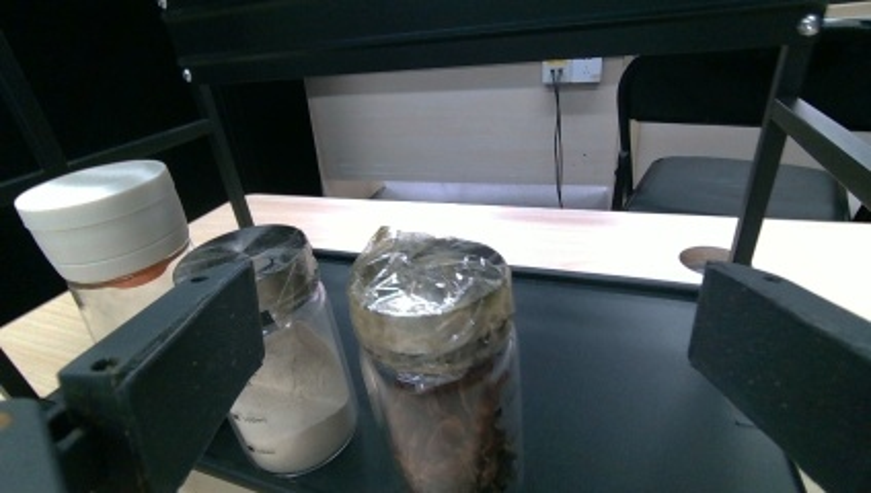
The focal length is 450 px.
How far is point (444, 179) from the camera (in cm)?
184.0
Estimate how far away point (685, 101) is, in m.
0.87
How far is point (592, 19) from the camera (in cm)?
26.0
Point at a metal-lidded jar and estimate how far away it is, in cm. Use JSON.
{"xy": [282, 356], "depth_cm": 22.0}
